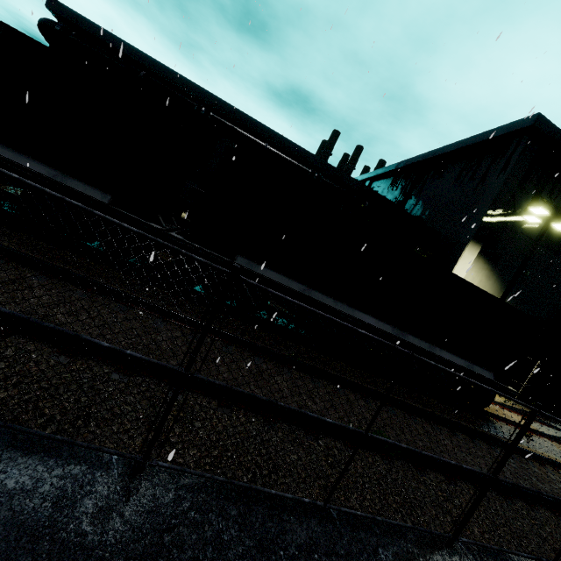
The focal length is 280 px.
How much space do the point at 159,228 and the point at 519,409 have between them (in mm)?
19569

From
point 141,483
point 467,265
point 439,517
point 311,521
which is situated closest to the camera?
point 141,483

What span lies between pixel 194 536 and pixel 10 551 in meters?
1.33

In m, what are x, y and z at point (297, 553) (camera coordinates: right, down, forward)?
(0.17, 2.76, 2.83)

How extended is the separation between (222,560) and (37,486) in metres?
1.69

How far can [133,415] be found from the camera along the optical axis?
321 centimetres

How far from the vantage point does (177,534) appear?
8.23 feet

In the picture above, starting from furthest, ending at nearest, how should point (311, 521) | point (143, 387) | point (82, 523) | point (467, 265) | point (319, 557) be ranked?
point (467, 265) → point (143, 387) → point (311, 521) → point (319, 557) → point (82, 523)

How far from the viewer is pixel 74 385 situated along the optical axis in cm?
319

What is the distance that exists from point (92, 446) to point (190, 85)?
25.5 m

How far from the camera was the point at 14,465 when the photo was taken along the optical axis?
233 centimetres

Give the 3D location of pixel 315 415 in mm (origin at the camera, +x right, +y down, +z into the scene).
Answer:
(366, 1431, 2965)

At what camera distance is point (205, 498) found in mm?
2836

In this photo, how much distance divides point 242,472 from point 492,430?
1076 centimetres

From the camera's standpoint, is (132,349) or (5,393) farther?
(132,349)

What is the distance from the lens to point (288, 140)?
76.7ft

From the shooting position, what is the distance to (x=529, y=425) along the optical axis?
3.53 m

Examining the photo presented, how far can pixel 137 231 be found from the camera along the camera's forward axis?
90.4 inches

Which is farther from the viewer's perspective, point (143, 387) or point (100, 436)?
point (143, 387)

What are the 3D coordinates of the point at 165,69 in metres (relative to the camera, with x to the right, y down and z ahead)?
(-8.60, -15.72, 20.92)

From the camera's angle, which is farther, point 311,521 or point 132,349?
point 132,349

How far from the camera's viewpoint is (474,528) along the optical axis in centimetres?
422

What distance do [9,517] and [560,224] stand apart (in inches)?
823
